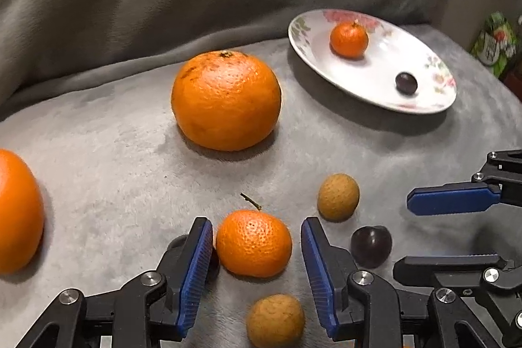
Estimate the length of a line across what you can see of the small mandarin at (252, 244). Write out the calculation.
True size: about 3.3 cm
Opposite edges: (251, 278), (255, 209)
Size in the image = sqrt((255 - 251)^2 + (278 - 209)^2) = 69 px
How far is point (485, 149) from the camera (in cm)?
21.1
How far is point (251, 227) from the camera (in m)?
0.124
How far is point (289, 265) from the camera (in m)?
0.142
